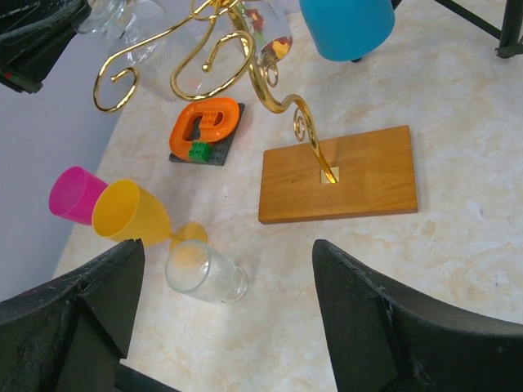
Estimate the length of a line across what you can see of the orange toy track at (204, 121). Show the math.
Actual span ≈ 14.9 cm
Endpoints: (169, 143), (236, 103)
Span in pixels = √((236 - 169)² + (143 - 103)²) = 78 px
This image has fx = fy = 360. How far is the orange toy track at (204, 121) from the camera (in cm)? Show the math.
Depth = focal length × actual span / span in pixels = 360 × 14.9 / 78 = 68.8 cm
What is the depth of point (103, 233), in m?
0.464
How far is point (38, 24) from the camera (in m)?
0.260
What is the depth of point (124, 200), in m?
0.489
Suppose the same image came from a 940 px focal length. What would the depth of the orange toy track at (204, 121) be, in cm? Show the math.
Depth = focal length × actual span / span in pixels = 940 × 14.9 / 78 = 179.6 cm
